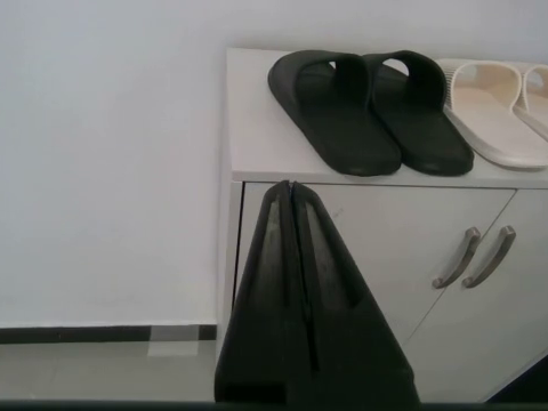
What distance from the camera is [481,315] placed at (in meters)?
0.509

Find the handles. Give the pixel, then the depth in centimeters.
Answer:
(467,252), 39.0 centimeters

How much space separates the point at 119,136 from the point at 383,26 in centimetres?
43.0

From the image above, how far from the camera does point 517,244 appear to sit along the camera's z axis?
0.409m

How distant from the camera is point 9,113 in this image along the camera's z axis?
0.540m

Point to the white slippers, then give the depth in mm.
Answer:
[530, 109], 424 mm

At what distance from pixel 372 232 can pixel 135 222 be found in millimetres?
500

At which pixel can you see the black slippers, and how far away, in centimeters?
(370, 109), 37.2 centimeters

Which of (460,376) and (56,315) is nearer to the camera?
(460,376)

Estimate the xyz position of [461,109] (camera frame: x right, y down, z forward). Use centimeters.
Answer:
(20.3, -10.5, 41.2)

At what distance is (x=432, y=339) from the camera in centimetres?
54.2

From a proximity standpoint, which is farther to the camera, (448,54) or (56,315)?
(56,315)

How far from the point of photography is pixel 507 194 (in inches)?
13.85

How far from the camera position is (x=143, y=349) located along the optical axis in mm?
946

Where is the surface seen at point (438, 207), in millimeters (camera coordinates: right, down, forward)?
(150, 2, 346)

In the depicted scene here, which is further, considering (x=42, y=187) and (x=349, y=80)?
(x=42, y=187)

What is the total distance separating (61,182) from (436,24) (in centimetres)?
64.5

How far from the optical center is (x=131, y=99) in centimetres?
55.2

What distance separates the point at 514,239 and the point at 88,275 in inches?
30.24

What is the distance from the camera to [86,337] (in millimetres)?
920
